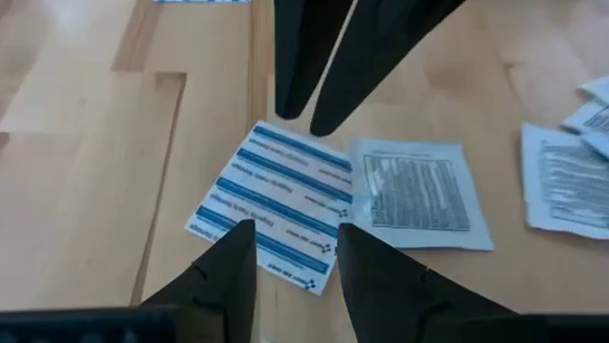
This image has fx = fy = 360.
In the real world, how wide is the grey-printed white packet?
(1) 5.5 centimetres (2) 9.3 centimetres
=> 1
